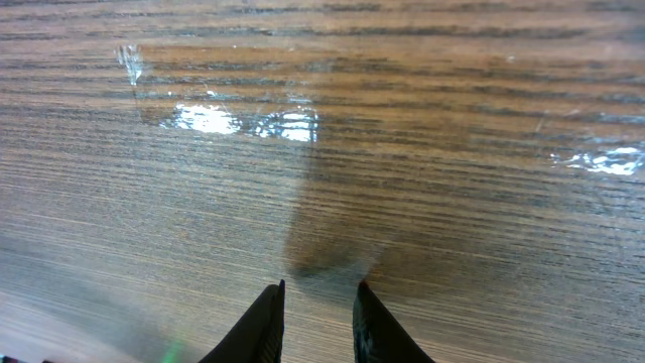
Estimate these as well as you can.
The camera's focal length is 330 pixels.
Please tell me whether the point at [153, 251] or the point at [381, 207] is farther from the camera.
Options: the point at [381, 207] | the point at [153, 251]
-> the point at [153, 251]
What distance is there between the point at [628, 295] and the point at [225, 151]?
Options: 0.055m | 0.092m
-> 0.092m
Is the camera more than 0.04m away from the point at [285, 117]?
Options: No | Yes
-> Yes
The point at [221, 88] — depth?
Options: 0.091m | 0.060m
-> 0.060m
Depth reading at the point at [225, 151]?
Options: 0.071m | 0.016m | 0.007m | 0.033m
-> 0.071m
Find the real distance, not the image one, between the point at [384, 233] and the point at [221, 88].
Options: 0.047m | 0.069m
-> 0.047m
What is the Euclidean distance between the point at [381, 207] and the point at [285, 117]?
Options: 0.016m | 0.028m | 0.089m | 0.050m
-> 0.028m
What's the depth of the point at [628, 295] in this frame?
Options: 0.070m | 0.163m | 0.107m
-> 0.070m
